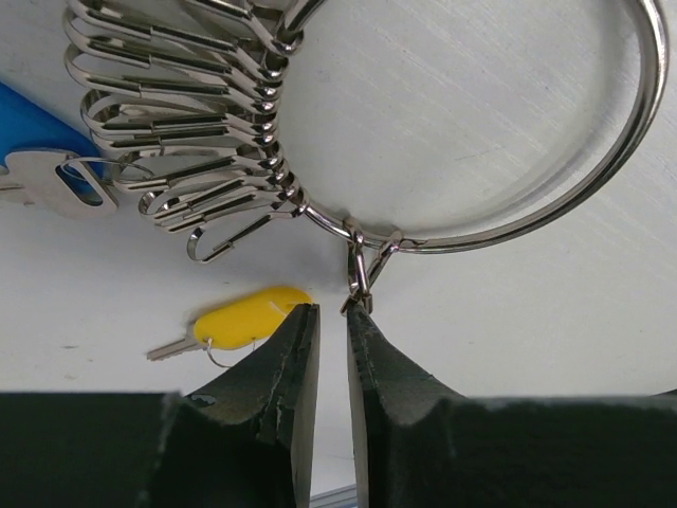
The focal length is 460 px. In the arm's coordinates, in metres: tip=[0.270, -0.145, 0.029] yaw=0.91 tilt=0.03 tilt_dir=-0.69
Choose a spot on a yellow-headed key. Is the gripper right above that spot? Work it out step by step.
Yellow-headed key: pixel (242, 323)
Where the gripper would land: (333, 281)
Offset right in the image ≈ -0.034 m
Offset up in the image ≈ -0.020 m
Image right, in the arm's axes = (cos(yaw), sin(yaw)) = (cos(0.91), sin(0.91)) = (0.614, 0.790)
Image up, in the arm's axes = (-sin(yaw), cos(yaw)) = (-0.790, 0.614)
Move = offset right × image right + offset up × image up = -0.034 × (0.614, 0.790) + (-0.020) × (-0.790, 0.614) = (-0.005, -0.039) m
Goal = tip + move = (0.270, -0.145) + (-0.005, -0.039) = (0.265, -0.184) m
Distance to move = √((-0.005)² + (-0.039)²) = 0.039 m
Lined up (within 0.02 m)? 0.039 ≥ 0.02, so no
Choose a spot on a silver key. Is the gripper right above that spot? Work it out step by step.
Silver key: pixel (30, 184)
Where the gripper would land: (333, 281)
Offset right in the image ≈ -0.076 m
Offset up in the image ≈ 0.051 m
Image right, in the arm's axes = (cos(yaw), sin(yaw)) = (cos(0.91), sin(0.91)) = (0.614, 0.790)
Image up, in the arm's axes = (-sin(yaw), cos(yaw)) = (-0.790, 0.614)
Move = offset right × image right + offset up × image up = -0.076 × (0.614, 0.790) + 0.051 × (-0.790, 0.614) = (-0.087, -0.029) m
Goal = tip + move = (0.270, -0.145) + (-0.087, -0.029) = (0.183, -0.174) m
Distance to move = √((-0.087)² + (-0.029)²) = 0.092 m
Lined up (within 0.02 m)? 0.092 ≥ 0.02, so no
